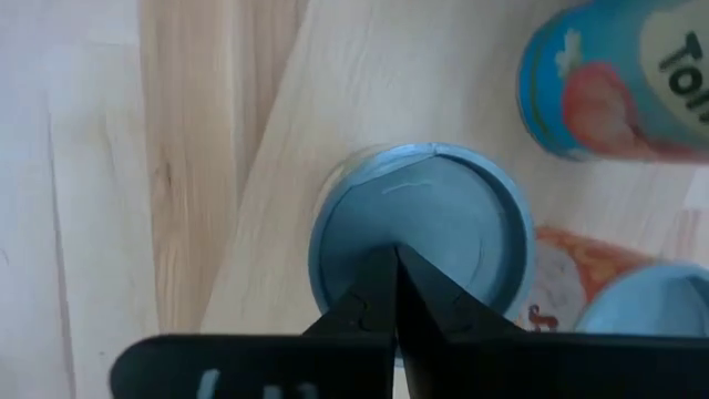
Operator: Quick check: how far is the point at pixel x=423, y=226 from point x=129, y=313 in millimeters?
Robot: Taking depth into account, the point at pixel x=423, y=226 and point x=129, y=313 are 164 mm apart.
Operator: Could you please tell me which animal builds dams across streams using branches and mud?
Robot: Beavers build dams across streams using branches and mud.
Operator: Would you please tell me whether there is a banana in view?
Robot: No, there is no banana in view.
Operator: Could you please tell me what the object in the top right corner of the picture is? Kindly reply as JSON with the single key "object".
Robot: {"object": "can"}
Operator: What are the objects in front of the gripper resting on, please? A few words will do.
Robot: A light wooden surface
Operator: What's the camera-distance offset of point x=47, y=180 beyond the point at pixel x=423, y=226 in millimeters?
Robot: Point x=47, y=180 sits deeper in the scene than the point at pixel x=423, y=226, by 62 mm.
